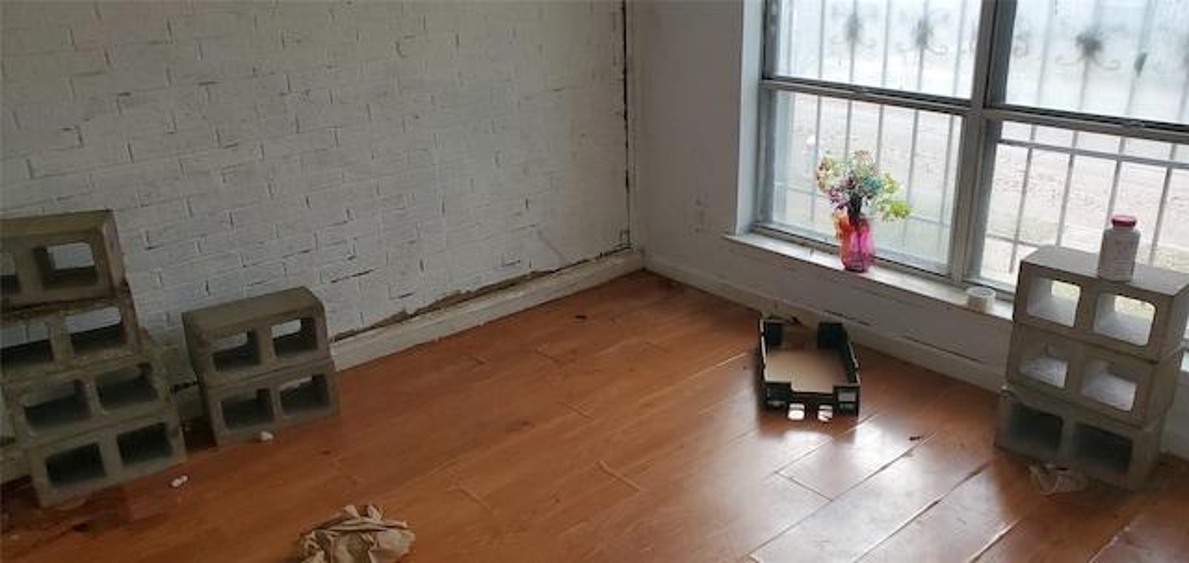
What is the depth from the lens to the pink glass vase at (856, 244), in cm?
325.2
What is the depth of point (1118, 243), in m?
2.346
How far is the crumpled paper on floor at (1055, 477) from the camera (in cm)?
248.8
